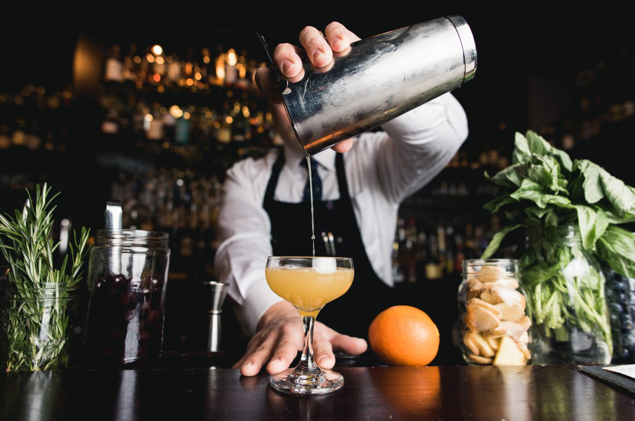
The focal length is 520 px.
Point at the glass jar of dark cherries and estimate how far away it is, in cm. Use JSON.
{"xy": [125, 298], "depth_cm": 54.0}
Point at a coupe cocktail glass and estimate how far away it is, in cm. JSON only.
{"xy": [309, 303], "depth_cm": 53.5}
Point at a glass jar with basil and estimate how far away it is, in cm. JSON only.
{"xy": [566, 298], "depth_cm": 59.1}
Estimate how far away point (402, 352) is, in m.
0.564
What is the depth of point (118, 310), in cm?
53.4
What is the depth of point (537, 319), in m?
0.598
